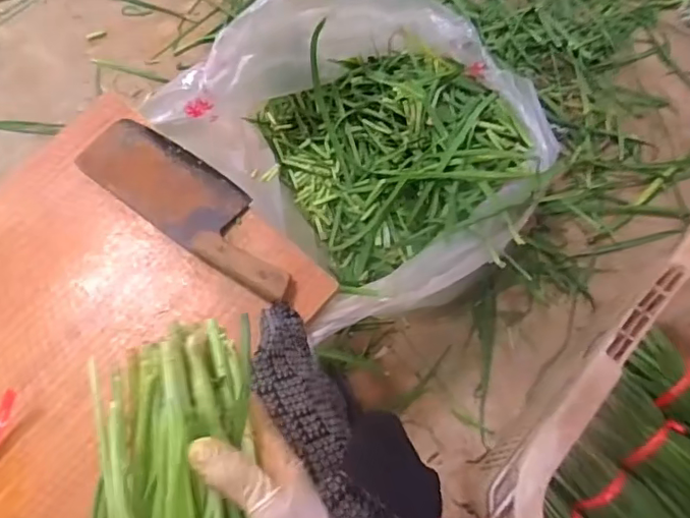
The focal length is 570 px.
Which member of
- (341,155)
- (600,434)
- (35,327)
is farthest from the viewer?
(341,155)

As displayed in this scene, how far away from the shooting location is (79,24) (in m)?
1.018

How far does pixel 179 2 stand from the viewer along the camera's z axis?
1049mm

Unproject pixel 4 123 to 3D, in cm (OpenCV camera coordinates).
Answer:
(-59.0, -23.4, 93.5)

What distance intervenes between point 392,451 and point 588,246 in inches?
20.48

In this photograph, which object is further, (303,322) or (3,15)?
(3,15)

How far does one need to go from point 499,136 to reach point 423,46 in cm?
17.4

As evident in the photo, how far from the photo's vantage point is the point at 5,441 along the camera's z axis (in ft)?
1.678

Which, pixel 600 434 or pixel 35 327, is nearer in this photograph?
pixel 35 327

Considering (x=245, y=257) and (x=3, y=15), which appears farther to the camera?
(x=3, y=15)

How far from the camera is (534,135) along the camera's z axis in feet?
2.581

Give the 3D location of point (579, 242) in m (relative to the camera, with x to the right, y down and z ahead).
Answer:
(0.358, -0.027, 0.926)

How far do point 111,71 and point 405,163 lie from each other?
567mm

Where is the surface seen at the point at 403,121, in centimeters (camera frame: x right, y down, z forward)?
(8.3, -20.2, 84.5)

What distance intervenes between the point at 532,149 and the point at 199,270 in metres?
0.472

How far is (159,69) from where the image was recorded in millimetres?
1005

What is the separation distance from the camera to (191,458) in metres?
0.289

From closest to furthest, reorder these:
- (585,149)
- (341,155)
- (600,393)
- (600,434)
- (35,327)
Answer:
(600,393), (35,327), (600,434), (341,155), (585,149)

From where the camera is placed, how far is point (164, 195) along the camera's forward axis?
0.594 metres

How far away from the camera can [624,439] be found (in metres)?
0.748

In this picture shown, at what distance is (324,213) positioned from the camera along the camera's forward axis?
88.0cm

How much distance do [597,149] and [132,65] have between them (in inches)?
32.04

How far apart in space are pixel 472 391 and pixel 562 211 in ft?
1.092
